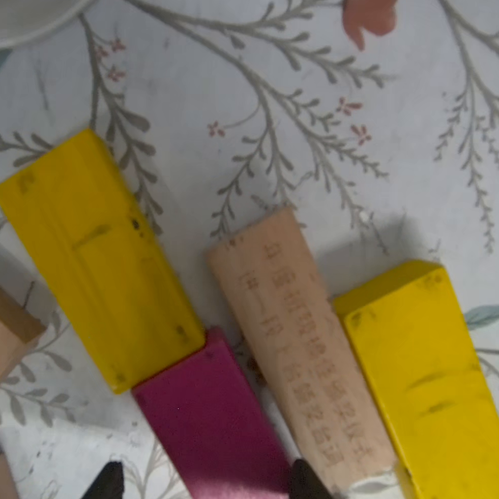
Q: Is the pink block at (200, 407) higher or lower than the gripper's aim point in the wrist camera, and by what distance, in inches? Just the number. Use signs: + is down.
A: -0.7
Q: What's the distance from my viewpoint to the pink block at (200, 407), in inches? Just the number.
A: 3.7
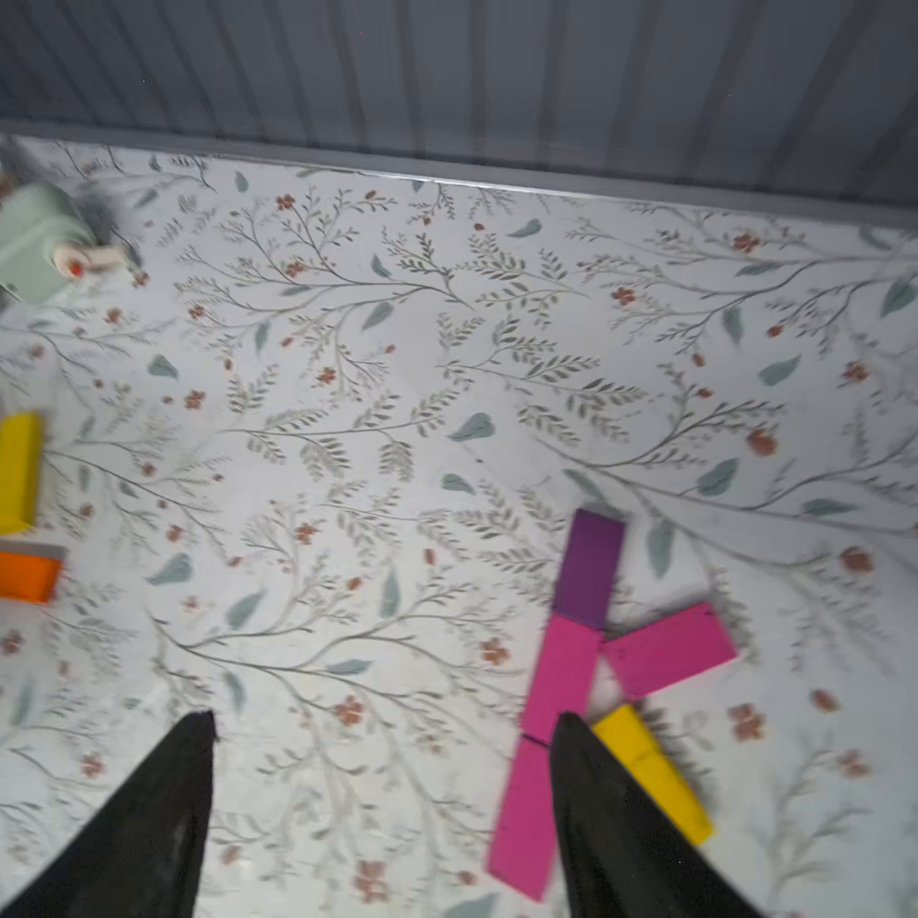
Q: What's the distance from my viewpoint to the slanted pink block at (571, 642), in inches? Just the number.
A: 11.1
